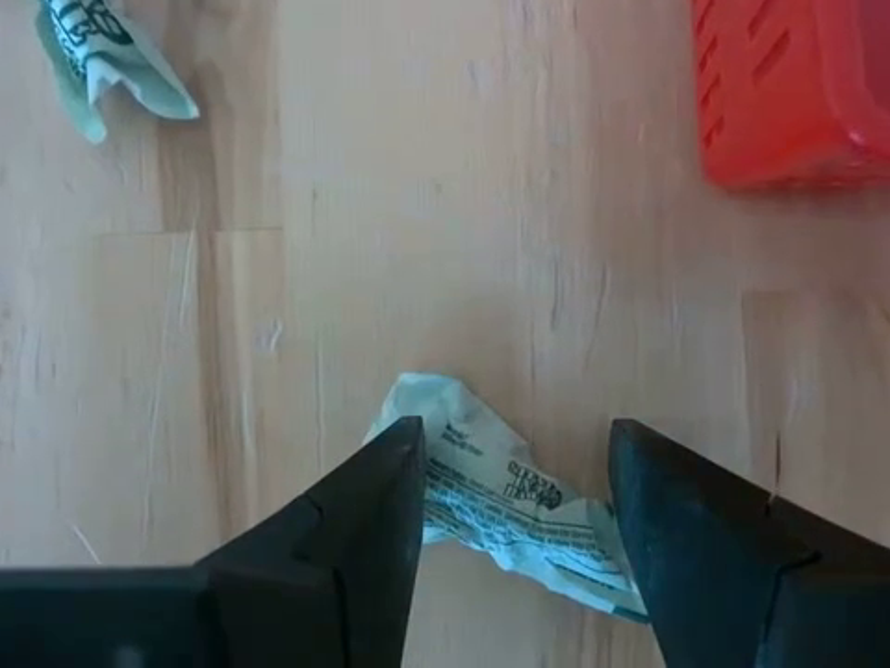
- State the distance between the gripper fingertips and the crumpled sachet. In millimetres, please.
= 11
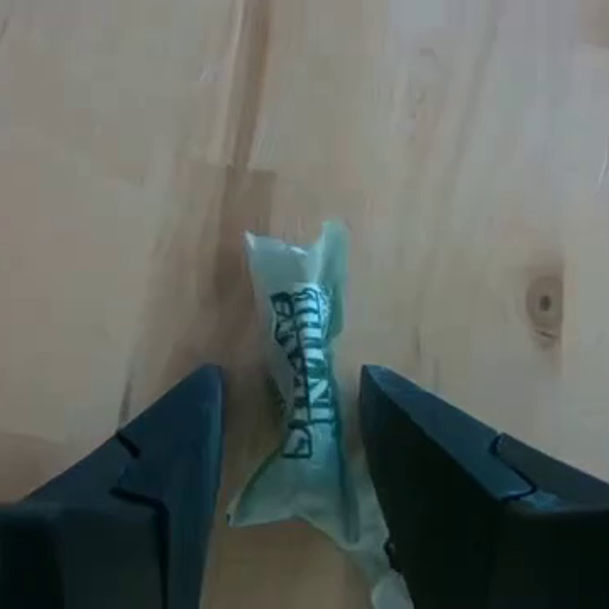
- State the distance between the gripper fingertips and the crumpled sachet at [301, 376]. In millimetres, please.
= 18
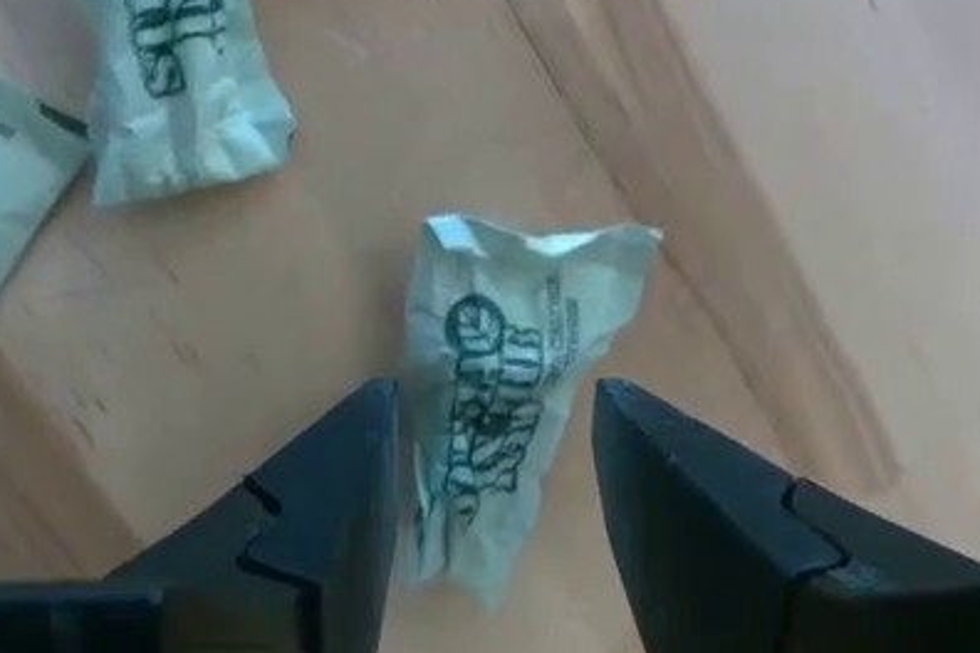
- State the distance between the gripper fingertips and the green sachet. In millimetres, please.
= 2
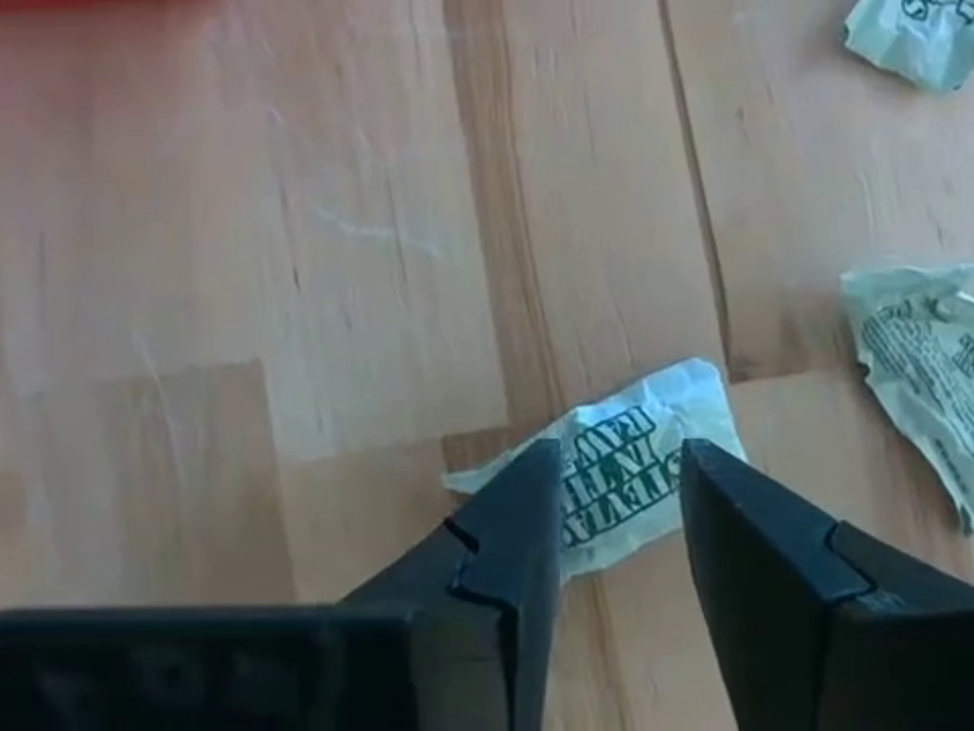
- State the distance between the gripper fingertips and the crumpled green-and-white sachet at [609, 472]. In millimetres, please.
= 10
